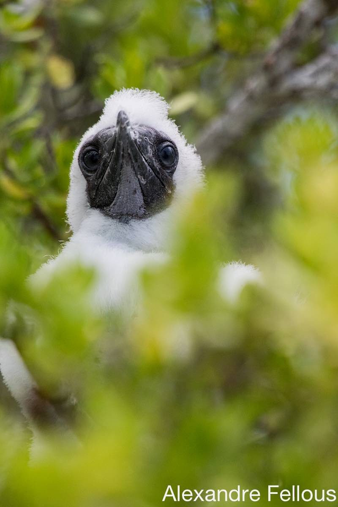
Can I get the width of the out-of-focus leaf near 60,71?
~22 mm
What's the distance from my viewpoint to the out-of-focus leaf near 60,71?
~876 mm
